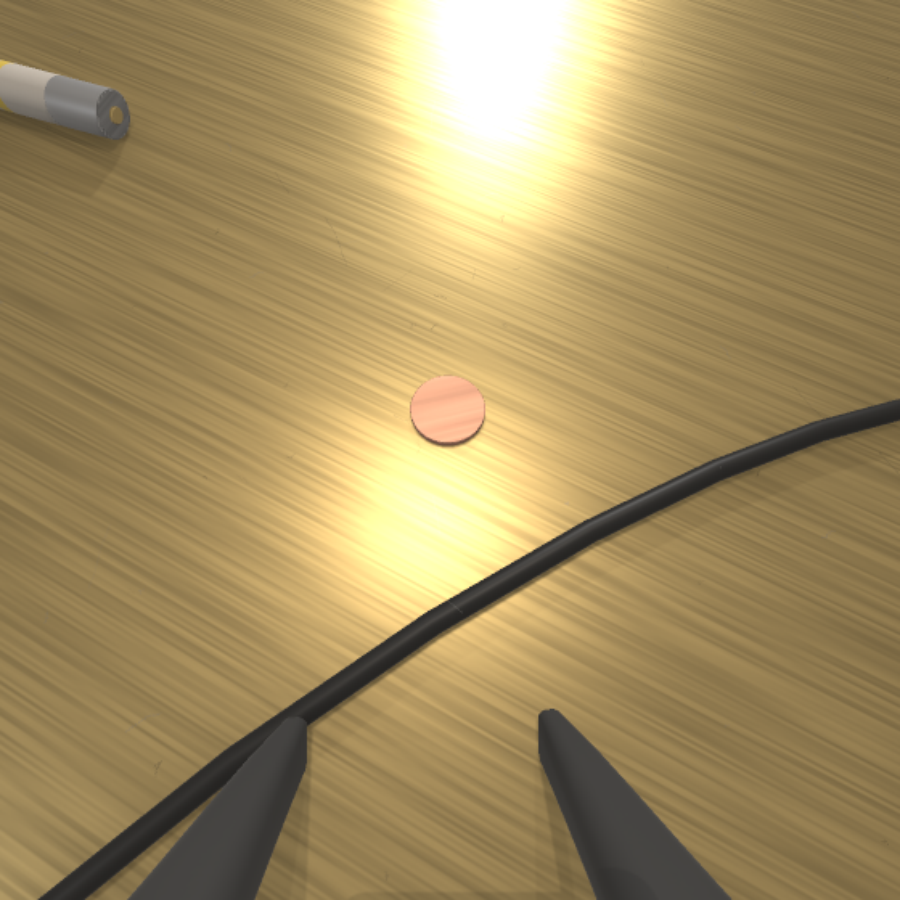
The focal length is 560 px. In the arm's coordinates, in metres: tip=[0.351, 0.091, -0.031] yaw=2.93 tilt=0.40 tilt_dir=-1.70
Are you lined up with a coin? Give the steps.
Coin: at (447, 410)
Going straight down, the gripper lands at: (424, 736)
Offset right in the picture ≈ 0.006 m
Offset up in the picture ≈ 0.075 m
Picture right, in the arm's axes = (cos(yaw), sin(yaw)) = (cos(2.93), sin(2.93)) = (-0.978, 0.210)
Picture up, in the arm's axes = (-sin(yaw), cos(yaw)) = (-0.210, -0.978)
Move = offset right × picture right + offset up × picture up = 0.006 × (-0.978, 0.210) + 0.075 × (-0.210, -0.978) = (-0.022, -0.072) m
Target = tip + move = (0.351, 0.091) + (-0.022, -0.072) = (0.329, 0.019) m
Length of the move = √((-0.022)² + (-0.072)²) = 0.075 m
Lined up (within 0.02 m)? 0.075 ≥ 0.02, so no
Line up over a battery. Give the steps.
Battery: at (63, 100)
Going straight down, the gripper lands at: (424, 736)
Offset right in the picture ≈ -0.109 m
Offset up in the picture ≈ 0.178 m
Picture right, in the arm's axes = (cos(yaw), sin(yaw)) = (cos(2.93), sin(2.93)) = (-0.978, 0.210)
Picture up, in the arm's axes = (-sin(yaw), cos(yaw)) = (-0.210, -0.978)
Move = offset right × picture right + offset up × picture up = -0.109 × (-0.978, 0.210) + 0.178 × (-0.210, -0.978) = (0.069, -0.197) m
Target = tip + move = (0.351, 0.091) + (0.069, -0.197) = (0.420, -0.106) m
Length of the move = √(0.069² + (-0.197)²) = 0.209 m
Lined up before the move (within 0.02 m)? 0.209 ≥ 0.02, so no
